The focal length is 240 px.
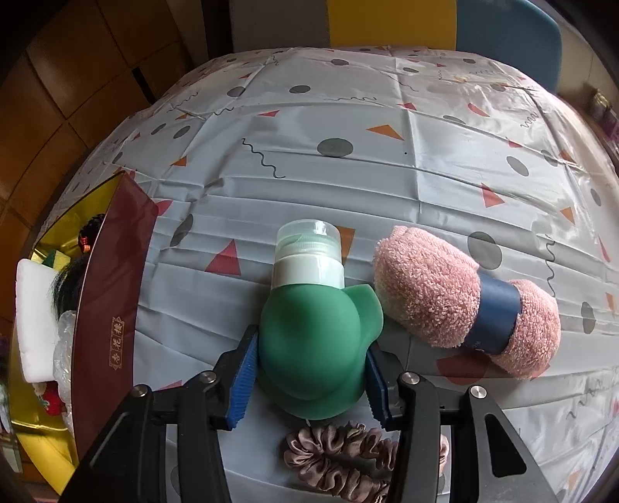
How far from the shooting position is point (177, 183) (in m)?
0.199

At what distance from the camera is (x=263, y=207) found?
0.541 ft

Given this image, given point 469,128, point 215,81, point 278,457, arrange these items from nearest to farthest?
point 278,457, point 469,128, point 215,81

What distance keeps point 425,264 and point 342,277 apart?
39mm

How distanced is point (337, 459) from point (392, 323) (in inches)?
3.04

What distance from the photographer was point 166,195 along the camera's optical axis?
0.195 metres

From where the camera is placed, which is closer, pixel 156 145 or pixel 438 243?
pixel 438 243

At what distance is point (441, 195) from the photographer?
153 mm

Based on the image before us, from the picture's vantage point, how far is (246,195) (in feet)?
0.566

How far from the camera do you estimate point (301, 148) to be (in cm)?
19.0

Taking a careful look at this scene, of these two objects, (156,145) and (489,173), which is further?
(156,145)

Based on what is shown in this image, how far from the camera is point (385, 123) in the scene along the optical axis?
0.198m

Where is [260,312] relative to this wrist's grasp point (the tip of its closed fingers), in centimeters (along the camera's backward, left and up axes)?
(-0.3, 2.8, 1.3)

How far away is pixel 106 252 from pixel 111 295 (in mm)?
29

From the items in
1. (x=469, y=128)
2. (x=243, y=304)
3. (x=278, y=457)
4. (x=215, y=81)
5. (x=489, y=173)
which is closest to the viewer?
(x=278, y=457)

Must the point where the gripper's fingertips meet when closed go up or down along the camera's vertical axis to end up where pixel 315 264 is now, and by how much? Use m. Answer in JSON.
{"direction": "up", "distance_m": 0.039}

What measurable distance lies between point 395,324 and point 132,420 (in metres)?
0.127

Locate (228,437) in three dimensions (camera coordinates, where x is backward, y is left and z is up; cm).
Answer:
(-10.2, 4.4, -9.3)

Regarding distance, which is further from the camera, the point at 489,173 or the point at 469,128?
the point at 469,128

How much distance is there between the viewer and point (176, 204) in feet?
0.611

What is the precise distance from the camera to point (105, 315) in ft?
0.355

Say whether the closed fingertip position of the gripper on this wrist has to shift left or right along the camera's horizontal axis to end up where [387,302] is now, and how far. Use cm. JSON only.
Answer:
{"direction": "right", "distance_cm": 3.6}

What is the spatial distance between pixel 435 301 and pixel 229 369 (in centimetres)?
8.7

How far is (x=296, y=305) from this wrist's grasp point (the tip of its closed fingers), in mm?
42

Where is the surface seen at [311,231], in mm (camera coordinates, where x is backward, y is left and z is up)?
(-118, -2, 20)

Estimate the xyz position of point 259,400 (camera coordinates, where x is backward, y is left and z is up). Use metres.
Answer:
(-0.111, 0.026, -0.069)

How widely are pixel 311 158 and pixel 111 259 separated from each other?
0.172 m
